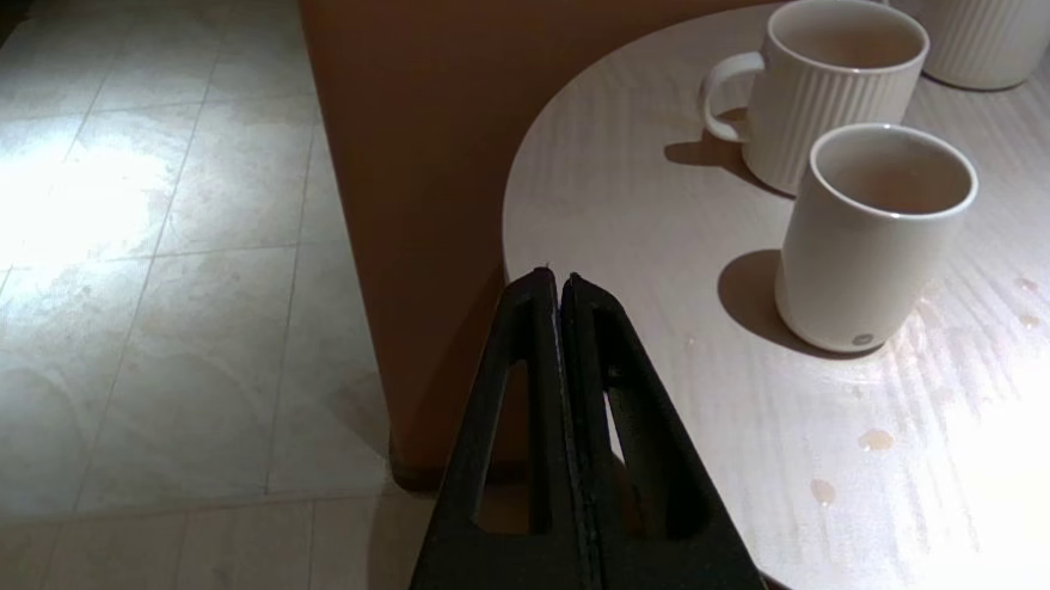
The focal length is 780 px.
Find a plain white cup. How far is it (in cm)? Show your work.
Position in the image: (888, 190)
Edges: (803, 339), (916, 130)
Apparent size = √((916 − 803)² + (339 − 130)²) = 238 px
Physical size ≈ 11.6 cm
Distance from the camera = focal length × physical size ÷ apparent size = 780 × 11.6 ÷ 238 = 38.0 cm
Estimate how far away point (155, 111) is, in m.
1.87
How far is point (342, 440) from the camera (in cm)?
123.5
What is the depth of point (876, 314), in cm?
38.4
